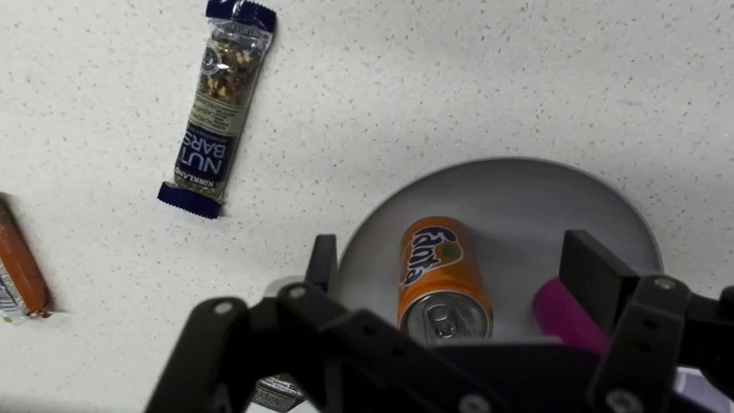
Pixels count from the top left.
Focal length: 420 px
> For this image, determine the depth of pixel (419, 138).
approx. 30.8 cm
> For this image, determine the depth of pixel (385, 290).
approx. 36.1 cm
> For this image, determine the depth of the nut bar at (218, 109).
approx. 29.4 cm
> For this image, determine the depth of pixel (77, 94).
approx. 31.1 cm
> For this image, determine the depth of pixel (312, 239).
approx. 34.7 cm
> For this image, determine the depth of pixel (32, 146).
approx. 33.0 cm
